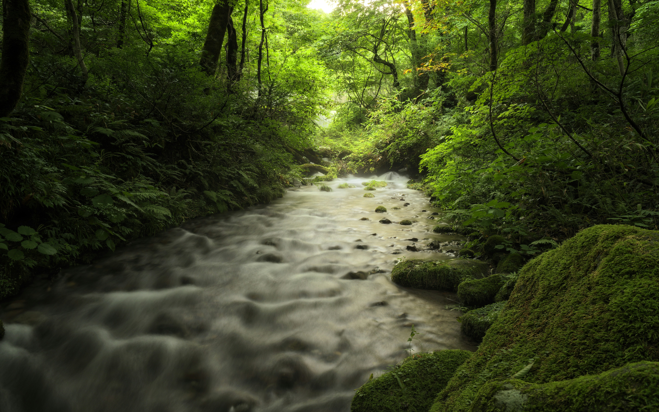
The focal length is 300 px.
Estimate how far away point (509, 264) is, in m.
3.803
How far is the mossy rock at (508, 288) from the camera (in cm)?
324.4
